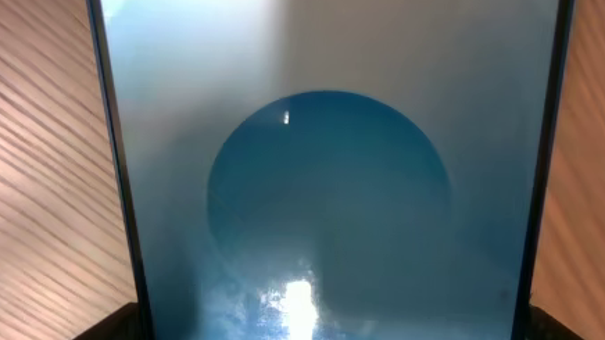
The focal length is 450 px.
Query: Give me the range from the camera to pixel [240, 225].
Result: 8.3 cm.
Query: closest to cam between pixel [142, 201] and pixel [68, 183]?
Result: Pixel [142, 201].
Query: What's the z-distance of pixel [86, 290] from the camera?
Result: 16.1 cm.
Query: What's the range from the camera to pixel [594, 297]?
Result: 22.2 cm.
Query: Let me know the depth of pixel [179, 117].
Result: 7.8 cm.
